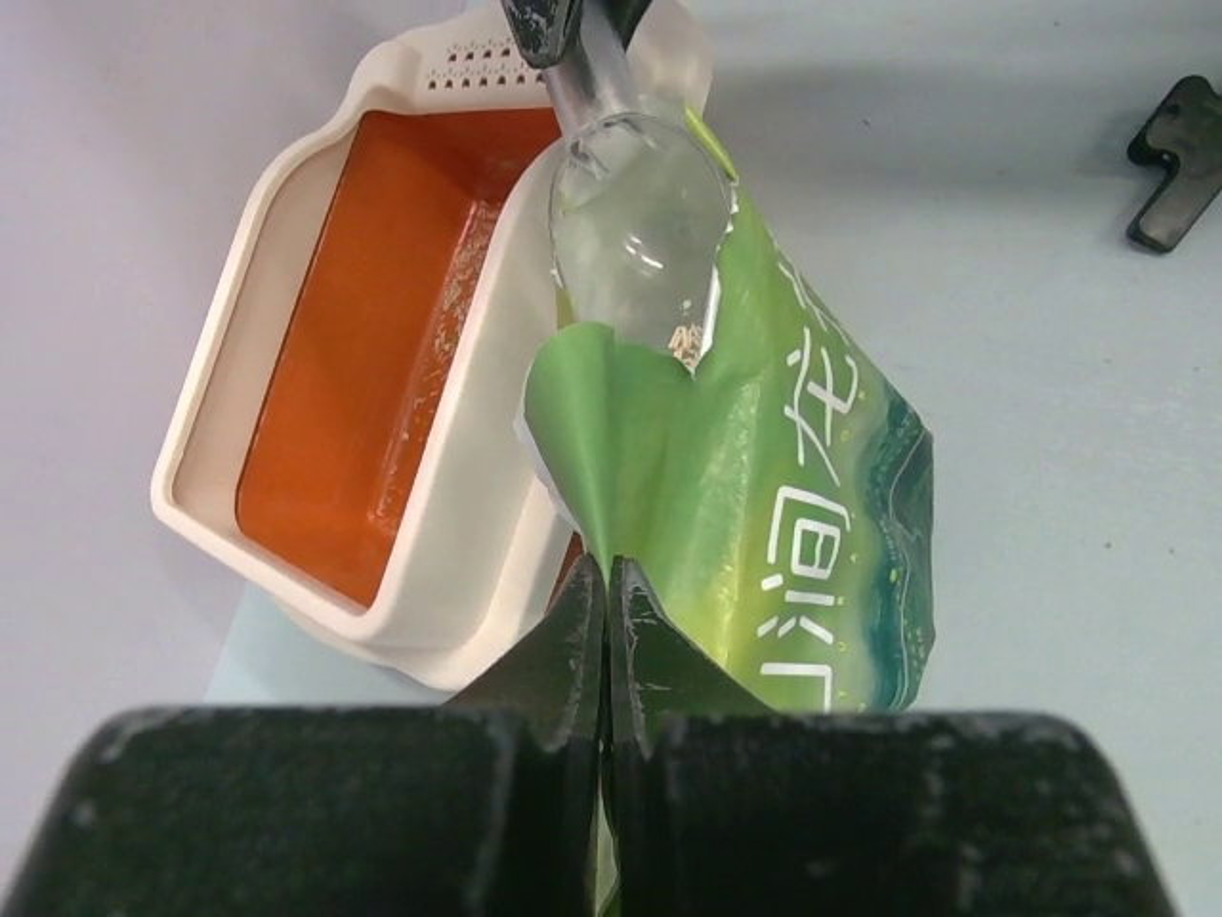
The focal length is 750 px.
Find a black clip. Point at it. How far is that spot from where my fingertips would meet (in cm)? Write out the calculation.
Where the fingertips would meet: at (608, 553), depth ≈ 14.9 cm
Black clip: at (1180, 134), depth ≈ 33.4 cm
Ahead = object depth − fingertip depth = 33.4 − 14.9 = 18.5 cm
Right of the fingertips ≈ 25.7 cm
Down from the fingertips ≈ -16.7 cm
Straight-line distance = √(ahead² + right² + down²) = √(18.5² + 25.7² + (-16.7)²) = 35.8 cm
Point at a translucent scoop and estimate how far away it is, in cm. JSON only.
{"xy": [642, 201], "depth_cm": 20.8}
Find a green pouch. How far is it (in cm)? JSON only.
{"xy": [760, 476], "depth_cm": 18.9}
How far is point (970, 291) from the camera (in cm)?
38.6
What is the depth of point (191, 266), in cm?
55.5
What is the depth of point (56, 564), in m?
0.546
